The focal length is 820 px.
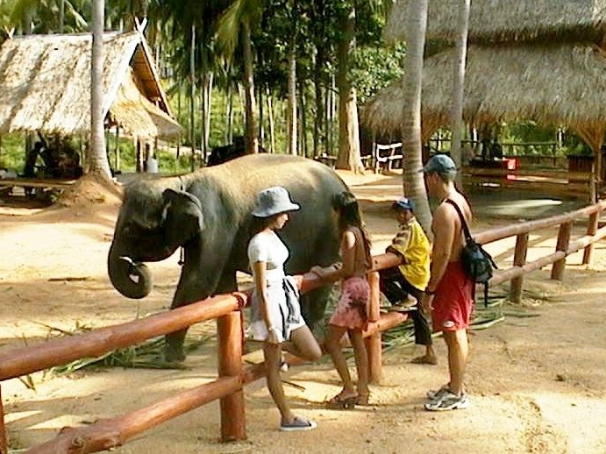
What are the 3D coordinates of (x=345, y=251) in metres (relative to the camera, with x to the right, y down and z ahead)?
(0.25, 0.14, 4.82)

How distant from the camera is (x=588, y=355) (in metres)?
6.25

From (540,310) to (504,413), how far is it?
311 cm

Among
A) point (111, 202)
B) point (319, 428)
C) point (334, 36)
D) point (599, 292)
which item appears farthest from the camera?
point (334, 36)

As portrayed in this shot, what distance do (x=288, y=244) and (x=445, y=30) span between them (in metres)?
11.6

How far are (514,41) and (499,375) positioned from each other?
38.5 feet

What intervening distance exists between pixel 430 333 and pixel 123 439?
2.77 metres

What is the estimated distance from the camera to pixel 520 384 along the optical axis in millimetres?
5542

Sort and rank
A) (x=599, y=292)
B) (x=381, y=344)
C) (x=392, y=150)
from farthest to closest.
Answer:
(x=392, y=150) → (x=599, y=292) → (x=381, y=344)

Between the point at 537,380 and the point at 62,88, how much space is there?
43.8ft

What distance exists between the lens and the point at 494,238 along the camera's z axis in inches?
272

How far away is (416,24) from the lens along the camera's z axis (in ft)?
34.5

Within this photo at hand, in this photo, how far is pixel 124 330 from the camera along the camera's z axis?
12.2 feet

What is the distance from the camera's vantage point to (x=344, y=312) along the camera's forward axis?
16.1 feet

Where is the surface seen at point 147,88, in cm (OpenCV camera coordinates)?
(-357, -318, 1906)

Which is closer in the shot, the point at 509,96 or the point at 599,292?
the point at 599,292

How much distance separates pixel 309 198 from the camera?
6.38 meters

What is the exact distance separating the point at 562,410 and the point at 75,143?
74.2ft

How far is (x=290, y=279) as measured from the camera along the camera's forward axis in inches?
177

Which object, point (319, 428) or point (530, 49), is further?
point (530, 49)

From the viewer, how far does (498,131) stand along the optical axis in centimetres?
2227

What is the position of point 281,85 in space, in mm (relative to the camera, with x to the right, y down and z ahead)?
(-678, -4396, 25555)

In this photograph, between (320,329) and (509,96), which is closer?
(320,329)
